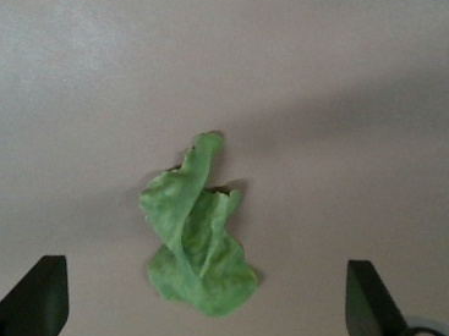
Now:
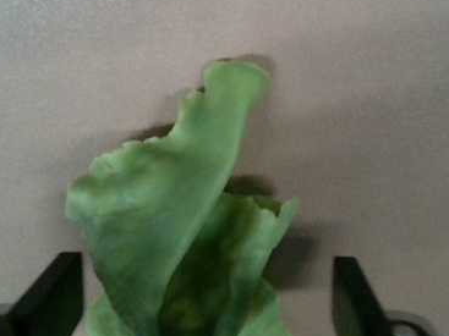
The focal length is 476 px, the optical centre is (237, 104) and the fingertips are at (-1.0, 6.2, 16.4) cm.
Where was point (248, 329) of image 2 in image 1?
[226, 261]
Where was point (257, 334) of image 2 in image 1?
[231, 265]
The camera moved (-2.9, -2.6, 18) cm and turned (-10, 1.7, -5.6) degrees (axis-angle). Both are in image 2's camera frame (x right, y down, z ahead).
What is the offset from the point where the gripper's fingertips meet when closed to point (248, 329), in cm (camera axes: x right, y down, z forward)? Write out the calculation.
Match in image 1: (226, 261)
Lens distortion: small
Without the rotation = (226, 261) rotated by (10, -1.7, 5.6) degrees = (202, 171)
Parallax in y = 171 − 329 = -158 px
Pixels from centre = 171 − 104 = 67 px
Depth = (focal length × move down − pixels from centre × move ahead) / parallax = (476 × (-2.6) − 67 × 18) / (-158) = (-1237.6 − 1206) / (-158) = -2443.6 / (-158) = 15.5 cm
Right of the camera = (x − centre x) × depth / focal length = (248 − 237) × 15.5 / 476 = 0.4 cm
Down from the camera = (y − centre y) × depth / focal length = (329 − 104) × 15.5 / 476 = 7.3 cm
Offset = (right, down, depth) − fingertips = (0.4, 7.3, 15.5) − (-1.0, 6.2, 16.4) = (1.4, 1.1, -0.9) cm
Between the fingers? maybe
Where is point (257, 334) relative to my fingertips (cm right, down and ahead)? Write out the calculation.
Match in image 1: (231, 265)
Lens distortion: small
Without the rotation = (231, 265) rotated by (10, -1.7, 5.6) degrees = (206, 175)
Parallax in y = 175 − 334 = -159 px
Pixels from centre = 175 − 104 = 71 px
Depth = (focal length × move down − pixels from centre × move ahead) / parallax = (476 × (-2.6) − 71 × 18) / (-159) = (-1237.6 − 1278) / (-159) = -2515.6 / (-159) = 15.8 cm
Right of the camera = (x − centre x) × depth / focal length = (257 − 237) × 15.8 / 476 = 0.7 cm
Down from the camera = (y − centre y) × depth / focal length = (334 − 104) × 15.8 / 476 = 7.6 cm
Offset = (right, down, depth) − fingertips = (0.7, 7.6, 15.8) − (-1.0, 6.2, 16.4) = (1.7, 1.4, -0.6) cm
Between the fingers? maybe
